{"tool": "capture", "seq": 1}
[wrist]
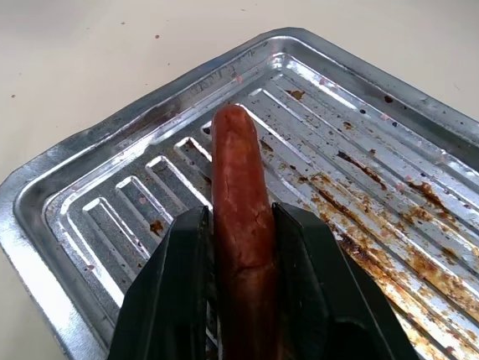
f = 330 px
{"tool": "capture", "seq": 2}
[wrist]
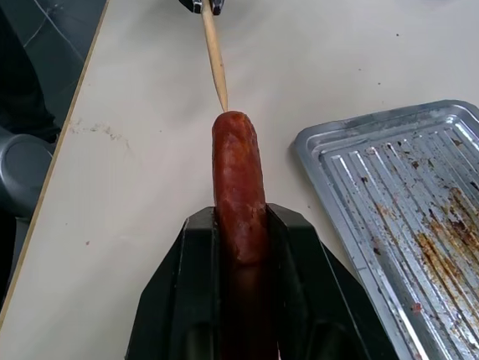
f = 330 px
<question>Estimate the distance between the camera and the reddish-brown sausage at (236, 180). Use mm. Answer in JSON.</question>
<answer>{"estimate_mm": 94}</answer>
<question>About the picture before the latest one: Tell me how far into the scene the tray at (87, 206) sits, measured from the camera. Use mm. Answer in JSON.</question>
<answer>{"estimate_mm": 113}</answer>
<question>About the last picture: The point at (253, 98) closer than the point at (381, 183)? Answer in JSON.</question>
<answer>{"estimate": false}</answer>
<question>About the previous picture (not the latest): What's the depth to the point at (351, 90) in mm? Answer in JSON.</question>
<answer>{"estimate_mm": 147}</answer>
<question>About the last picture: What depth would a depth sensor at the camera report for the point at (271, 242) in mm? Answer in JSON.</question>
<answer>{"estimate_mm": 82}</answer>
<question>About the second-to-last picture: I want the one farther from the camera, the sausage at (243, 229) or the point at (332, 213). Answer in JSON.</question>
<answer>{"estimate": "point at (332, 213)"}</answer>
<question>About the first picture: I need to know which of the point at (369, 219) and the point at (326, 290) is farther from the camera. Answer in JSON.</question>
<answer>{"estimate": "point at (369, 219)"}</answer>
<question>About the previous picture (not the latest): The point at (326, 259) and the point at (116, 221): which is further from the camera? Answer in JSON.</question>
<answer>{"estimate": "point at (116, 221)"}</answer>
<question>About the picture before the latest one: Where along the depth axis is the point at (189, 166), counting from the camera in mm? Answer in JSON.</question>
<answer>{"estimate_mm": 124}</answer>
